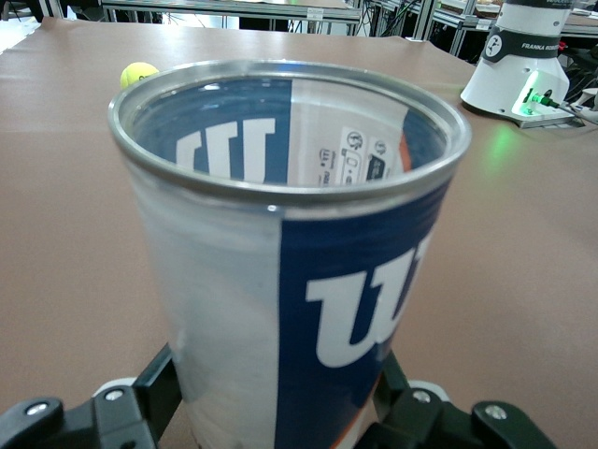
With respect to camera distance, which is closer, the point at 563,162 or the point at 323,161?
the point at 323,161

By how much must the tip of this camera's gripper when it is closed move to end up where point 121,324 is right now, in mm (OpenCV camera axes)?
(-126, 10, 107)

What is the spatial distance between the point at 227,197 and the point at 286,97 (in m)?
0.079

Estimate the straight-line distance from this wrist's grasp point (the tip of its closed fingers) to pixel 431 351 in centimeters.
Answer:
15.9

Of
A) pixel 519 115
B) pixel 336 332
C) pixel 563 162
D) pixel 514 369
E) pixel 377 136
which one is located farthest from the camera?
pixel 519 115

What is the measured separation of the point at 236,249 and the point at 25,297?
11.56 inches

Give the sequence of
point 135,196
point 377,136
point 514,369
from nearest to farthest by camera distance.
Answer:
point 377,136, point 514,369, point 135,196

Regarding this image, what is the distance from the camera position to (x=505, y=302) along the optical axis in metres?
0.322

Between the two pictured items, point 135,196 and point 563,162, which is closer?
point 135,196

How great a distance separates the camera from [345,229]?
0.241ft

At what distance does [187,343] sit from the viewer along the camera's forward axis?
105 millimetres

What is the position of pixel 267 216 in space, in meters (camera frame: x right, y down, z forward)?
(-0.007, -0.002, 0.071)

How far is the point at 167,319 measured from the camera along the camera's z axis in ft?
0.358

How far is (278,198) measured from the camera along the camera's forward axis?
6.9 centimetres

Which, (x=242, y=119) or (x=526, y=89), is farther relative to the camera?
(x=526, y=89)

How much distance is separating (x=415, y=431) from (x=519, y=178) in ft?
1.727

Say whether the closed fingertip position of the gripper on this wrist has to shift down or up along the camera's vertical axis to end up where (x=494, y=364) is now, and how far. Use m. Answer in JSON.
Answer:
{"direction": "down", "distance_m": 0.040}

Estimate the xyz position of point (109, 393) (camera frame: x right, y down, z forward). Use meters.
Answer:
(-0.059, 0.050, 0.110)

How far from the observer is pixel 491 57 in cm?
67.9

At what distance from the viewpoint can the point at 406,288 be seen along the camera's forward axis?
3.80 inches

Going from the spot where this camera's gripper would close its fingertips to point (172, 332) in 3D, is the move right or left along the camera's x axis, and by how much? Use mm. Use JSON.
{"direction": "left", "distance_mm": 30}

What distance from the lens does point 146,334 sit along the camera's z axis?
0.873 ft

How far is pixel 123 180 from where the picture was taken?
425 mm

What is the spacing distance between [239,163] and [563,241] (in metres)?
0.414

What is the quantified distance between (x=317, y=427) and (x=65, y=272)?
285mm

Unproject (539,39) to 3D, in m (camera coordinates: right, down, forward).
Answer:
(0.416, -0.330, 0.628)
